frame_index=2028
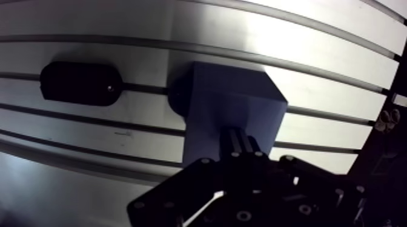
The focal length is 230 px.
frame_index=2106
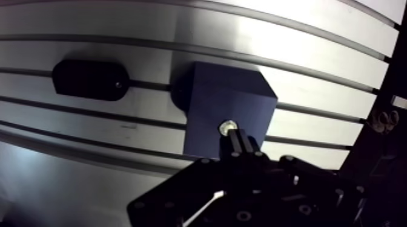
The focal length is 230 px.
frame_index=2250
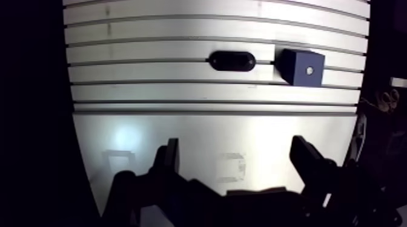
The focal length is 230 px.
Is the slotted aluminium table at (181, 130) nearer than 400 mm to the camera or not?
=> no
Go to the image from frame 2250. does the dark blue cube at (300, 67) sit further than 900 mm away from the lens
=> no
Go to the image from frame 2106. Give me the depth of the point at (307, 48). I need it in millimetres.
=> about 236 mm
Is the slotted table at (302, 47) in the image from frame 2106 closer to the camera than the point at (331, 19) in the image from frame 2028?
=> no
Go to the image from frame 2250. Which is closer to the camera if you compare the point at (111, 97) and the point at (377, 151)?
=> the point at (111, 97)
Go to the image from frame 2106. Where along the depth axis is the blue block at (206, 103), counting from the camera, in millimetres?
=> about 197 mm
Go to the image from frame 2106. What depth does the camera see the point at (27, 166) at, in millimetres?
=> about 331 mm
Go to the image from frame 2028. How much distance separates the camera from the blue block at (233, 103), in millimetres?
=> about 172 mm
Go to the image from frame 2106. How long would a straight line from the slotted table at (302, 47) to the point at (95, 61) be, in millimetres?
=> about 239 mm
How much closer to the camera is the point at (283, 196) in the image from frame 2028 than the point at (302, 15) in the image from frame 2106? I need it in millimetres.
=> 124 mm
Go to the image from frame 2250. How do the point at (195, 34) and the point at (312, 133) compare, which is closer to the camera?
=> the point at (195, 34)
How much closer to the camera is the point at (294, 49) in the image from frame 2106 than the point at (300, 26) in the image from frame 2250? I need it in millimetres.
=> 248 mm
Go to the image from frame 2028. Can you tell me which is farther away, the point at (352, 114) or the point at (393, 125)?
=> the point at (393, 125)
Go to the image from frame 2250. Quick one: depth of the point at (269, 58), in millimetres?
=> about 514 mm
